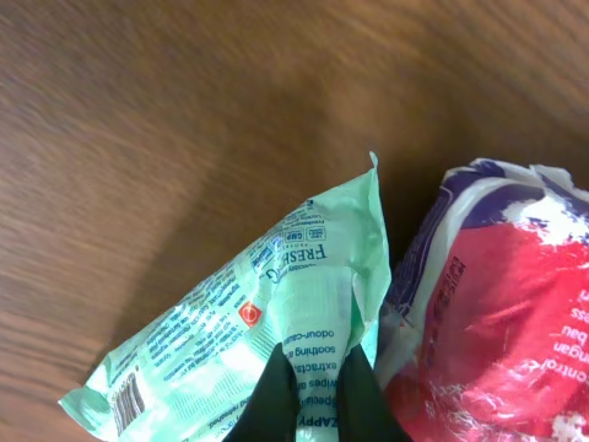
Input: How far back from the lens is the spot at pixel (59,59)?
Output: 11.7 centimeters
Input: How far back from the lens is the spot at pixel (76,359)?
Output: 14.0 centimeters
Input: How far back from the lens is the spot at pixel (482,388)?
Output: 8.4 centimeters
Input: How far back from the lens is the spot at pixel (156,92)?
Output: 12.1 centimeters
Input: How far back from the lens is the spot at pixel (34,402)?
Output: 14.2 centimeters
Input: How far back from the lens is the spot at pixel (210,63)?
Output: 11.9 centimeters
